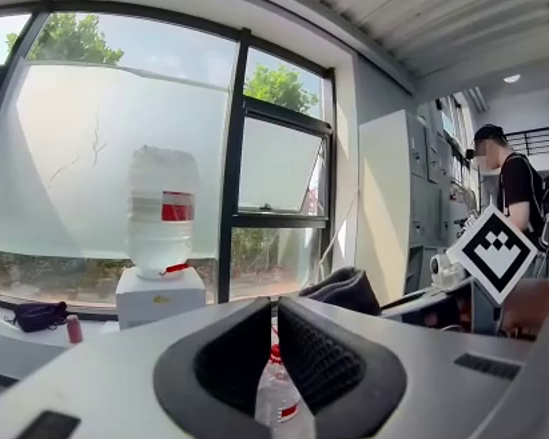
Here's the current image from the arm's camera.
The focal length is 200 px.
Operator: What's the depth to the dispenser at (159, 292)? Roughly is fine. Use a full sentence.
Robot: The dispenser at (159, 292) appears at a camera distance of 0.6 meters.
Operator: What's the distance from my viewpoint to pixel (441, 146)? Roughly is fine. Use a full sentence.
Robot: The distance between the lens and pixel (441, 146) is 1.4 meters.
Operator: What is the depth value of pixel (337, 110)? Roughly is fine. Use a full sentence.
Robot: Measured from the camera, pixel (337, 110) is 1.7 meters away.
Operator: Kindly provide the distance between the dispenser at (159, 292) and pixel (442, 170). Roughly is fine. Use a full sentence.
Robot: Measured point to point, the dispenser at (159, 292) and pixel (442, 170) are 2.1 meters apart.
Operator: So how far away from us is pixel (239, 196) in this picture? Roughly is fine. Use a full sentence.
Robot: Relative to the camera, pixel (239, 196) sits at a depth of 1.4 meters.
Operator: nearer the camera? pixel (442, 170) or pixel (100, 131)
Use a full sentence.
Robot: Comparing pixel (442, 170) with pixel (100, 131), the nearer to the camera is pixel (100, 131).
